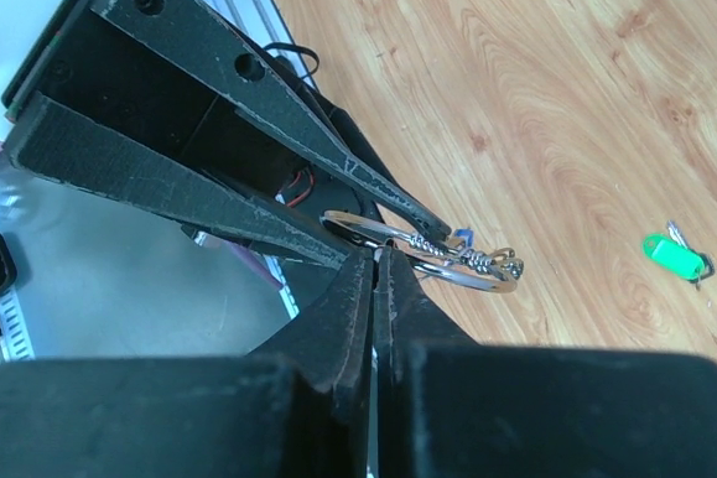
(1) What is the distance between the camera and the green tag @ (670, 255)? I need it in inches. Answer in JSON.
Solution: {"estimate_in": 17.1}
(2) is the gripper right of the green tag @ (670, 255)
Answer in JSON.
Solution: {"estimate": false}
